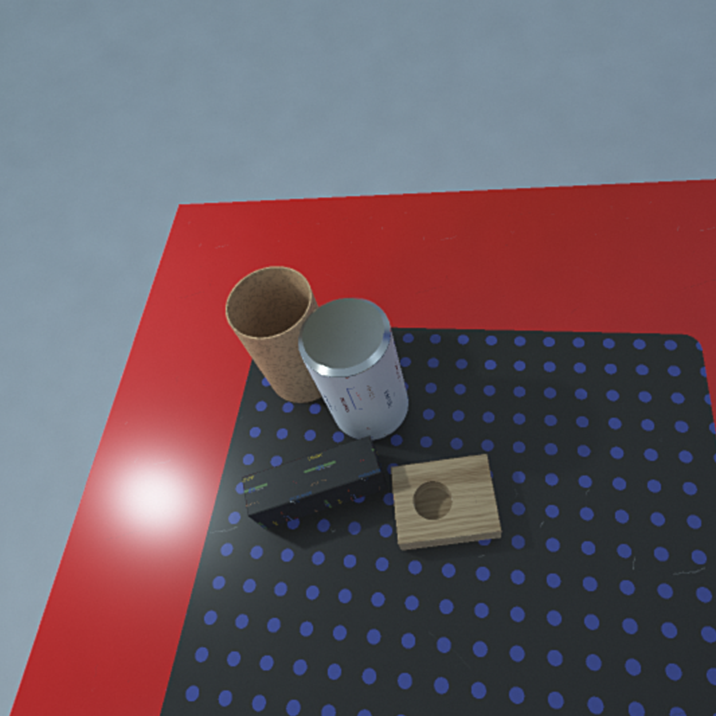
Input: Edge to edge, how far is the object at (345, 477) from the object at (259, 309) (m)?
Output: 0.067
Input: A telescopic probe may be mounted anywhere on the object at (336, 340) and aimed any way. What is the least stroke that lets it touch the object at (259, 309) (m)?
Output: 0.008
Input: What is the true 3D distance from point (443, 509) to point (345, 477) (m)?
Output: 0.082
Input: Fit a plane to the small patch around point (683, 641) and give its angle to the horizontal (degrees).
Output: 0
